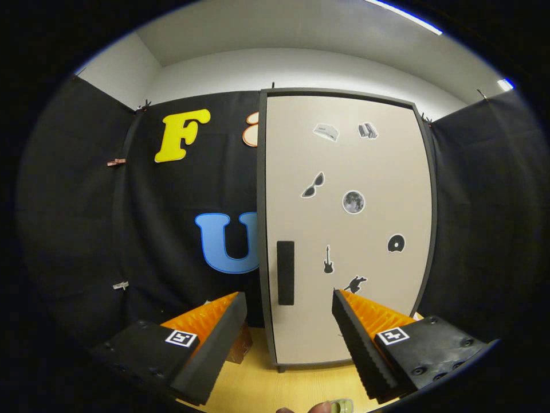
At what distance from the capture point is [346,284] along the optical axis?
1.038ft

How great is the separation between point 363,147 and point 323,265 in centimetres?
26.8

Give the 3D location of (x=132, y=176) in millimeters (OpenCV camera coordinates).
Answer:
(-761, -187, 778)

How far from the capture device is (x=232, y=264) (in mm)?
798

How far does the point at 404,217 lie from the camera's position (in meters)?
0.305

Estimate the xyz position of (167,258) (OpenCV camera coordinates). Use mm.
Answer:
(-544, 291, 798)

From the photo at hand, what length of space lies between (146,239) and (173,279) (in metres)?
0.271

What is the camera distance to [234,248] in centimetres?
80.6

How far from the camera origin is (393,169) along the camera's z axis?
1.008 feet

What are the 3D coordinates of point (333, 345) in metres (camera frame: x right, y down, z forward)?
(0.136, 0.392, 0.322)

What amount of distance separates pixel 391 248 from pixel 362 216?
0.327 feet

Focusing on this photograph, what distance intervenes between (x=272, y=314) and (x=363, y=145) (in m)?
0.431

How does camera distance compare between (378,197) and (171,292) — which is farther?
(171,292)

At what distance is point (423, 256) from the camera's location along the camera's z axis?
0.299 metres

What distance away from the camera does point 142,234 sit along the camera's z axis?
797mm

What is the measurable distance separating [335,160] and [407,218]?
0.637 ft

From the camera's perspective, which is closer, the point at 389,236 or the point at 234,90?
the point at 389,236

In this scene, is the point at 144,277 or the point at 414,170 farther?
the point at 144,277

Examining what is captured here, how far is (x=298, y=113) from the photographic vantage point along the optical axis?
12.71 inches

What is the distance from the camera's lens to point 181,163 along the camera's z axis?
82.7 cm

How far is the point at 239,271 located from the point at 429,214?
30.43 inches
